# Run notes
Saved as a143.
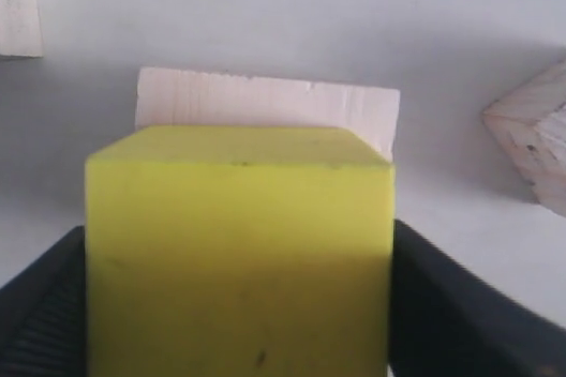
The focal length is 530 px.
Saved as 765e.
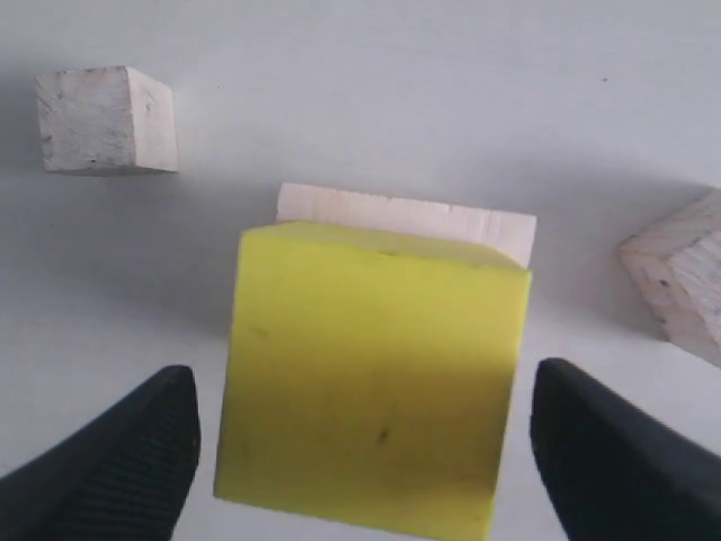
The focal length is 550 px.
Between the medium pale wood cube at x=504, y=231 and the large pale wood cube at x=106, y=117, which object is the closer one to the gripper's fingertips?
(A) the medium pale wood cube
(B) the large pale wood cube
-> A
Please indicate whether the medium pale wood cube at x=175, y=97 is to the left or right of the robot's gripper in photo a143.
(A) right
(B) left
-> B
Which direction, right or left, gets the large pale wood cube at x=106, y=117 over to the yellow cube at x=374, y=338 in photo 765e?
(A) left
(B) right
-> B
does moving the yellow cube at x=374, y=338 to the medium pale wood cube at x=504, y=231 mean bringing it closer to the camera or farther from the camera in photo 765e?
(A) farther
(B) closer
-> A
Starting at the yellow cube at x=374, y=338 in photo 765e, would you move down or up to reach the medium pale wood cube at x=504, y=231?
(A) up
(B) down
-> A
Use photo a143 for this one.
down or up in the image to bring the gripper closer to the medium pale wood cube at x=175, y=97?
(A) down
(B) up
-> B
